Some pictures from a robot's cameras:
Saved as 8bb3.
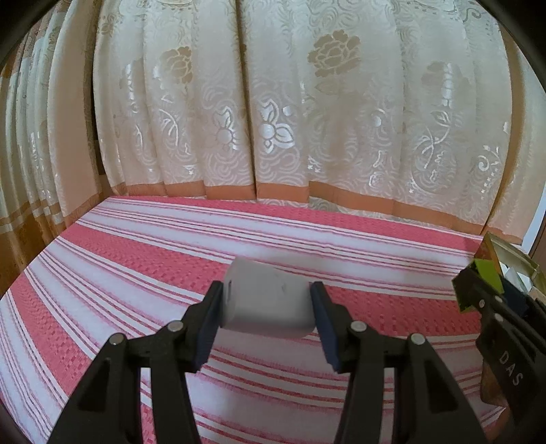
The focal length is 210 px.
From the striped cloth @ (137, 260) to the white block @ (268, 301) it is 0.220 m.
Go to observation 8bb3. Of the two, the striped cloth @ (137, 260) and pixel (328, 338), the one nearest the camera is pixel (328, 338).
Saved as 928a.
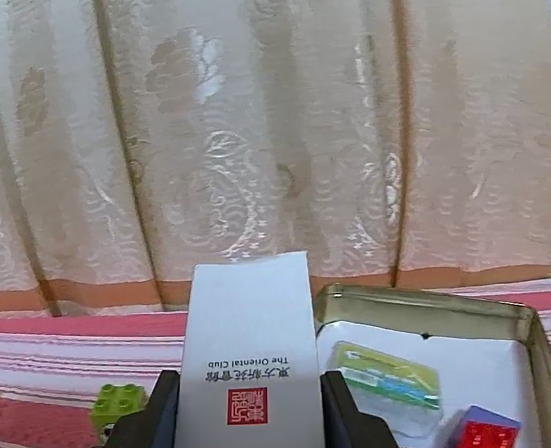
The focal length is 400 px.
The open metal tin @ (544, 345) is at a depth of 0.239 m.
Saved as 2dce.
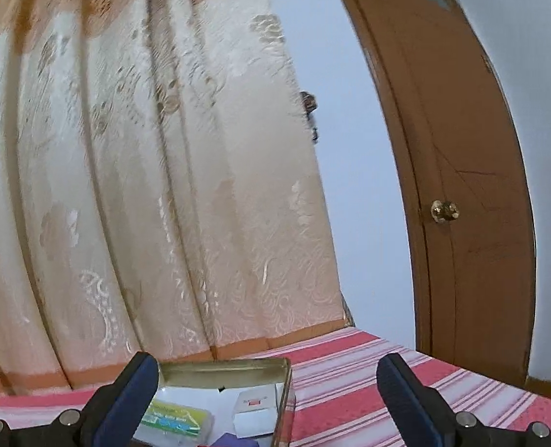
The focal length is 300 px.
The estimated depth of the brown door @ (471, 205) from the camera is 0.789 m.
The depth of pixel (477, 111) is 0.870 m.
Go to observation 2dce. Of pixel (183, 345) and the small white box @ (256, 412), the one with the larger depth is pixel (183, 345).
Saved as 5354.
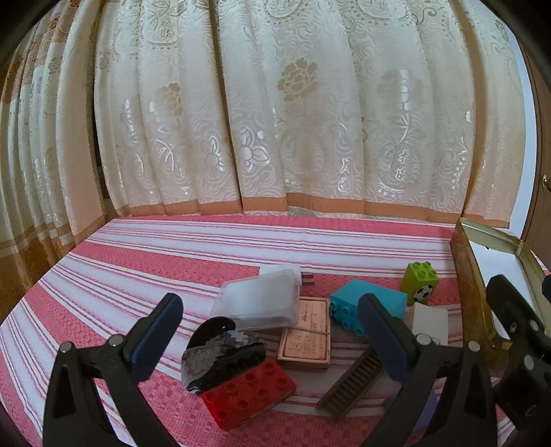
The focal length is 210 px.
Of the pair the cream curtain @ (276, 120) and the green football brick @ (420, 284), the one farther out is the cream curtain.
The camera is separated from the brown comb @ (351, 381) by 0.119 m.
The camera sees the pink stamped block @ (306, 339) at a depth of 0.157 m.
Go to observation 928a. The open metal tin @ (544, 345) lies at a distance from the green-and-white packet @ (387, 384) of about 0.133 m.
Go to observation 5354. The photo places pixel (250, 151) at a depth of 0.348 m.
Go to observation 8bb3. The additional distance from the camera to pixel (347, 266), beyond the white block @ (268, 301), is 0.135 m.
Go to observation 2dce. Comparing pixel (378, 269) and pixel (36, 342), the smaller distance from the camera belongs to pixel (36, 342).
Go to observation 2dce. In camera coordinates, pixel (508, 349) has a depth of 0.844 m.
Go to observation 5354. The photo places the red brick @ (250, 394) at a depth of 0.112 m.
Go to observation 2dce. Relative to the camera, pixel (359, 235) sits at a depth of 0.641 m.
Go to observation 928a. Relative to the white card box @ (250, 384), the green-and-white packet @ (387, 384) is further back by 0.122 m.
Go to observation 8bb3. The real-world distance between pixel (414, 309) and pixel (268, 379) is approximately 0.165 m.
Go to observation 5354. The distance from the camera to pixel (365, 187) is 0.372 m.
